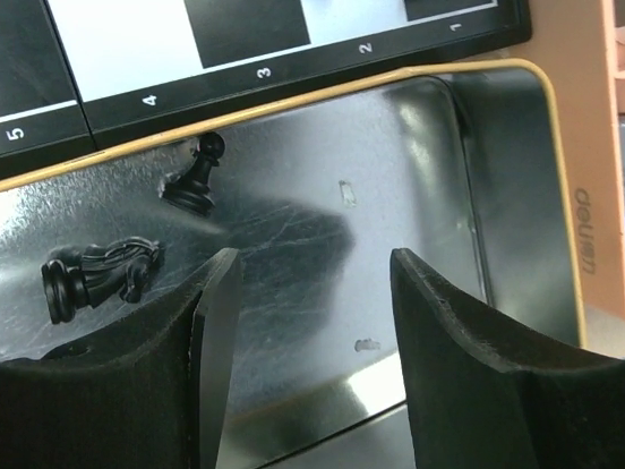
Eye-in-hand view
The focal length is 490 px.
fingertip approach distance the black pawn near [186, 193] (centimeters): 1.4
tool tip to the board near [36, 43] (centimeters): 9.2
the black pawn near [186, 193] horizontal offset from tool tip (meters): left: 0.039
